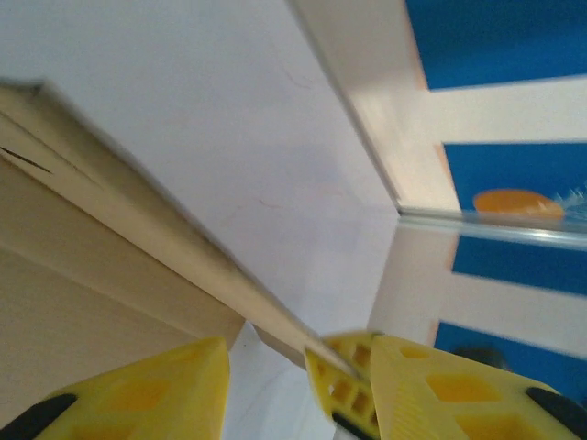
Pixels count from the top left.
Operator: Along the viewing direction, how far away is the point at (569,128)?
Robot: 51.2 centimeters
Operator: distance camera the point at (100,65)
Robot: 28.1 centimeters
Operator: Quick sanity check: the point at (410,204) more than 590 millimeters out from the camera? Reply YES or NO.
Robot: YES
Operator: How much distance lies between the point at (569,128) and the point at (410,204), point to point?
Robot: 39.8 centimeters
